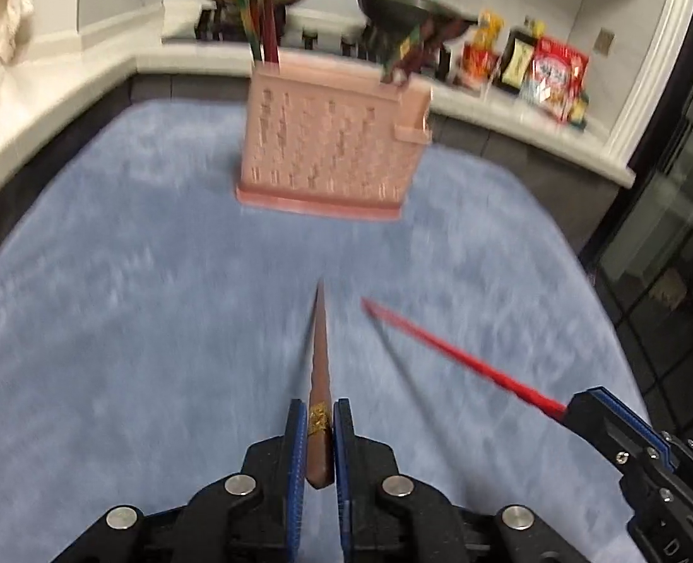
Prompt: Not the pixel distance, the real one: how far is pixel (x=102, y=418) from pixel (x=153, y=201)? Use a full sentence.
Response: The distance separating pixel (x=102, y=418) and pixel (x=153, y=201) is roughly 23.5 cm.

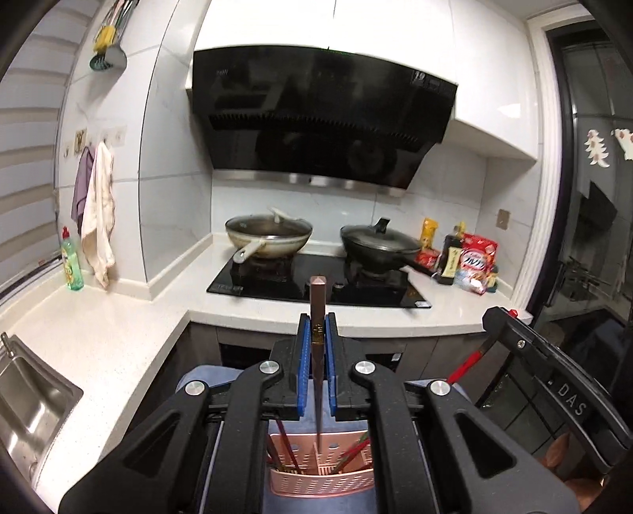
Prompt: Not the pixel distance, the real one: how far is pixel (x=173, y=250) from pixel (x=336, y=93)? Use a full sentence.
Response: The distance separating pixel (x=173, y=250) and pixel (x=336, y=93) is roughly 76.3 cm.

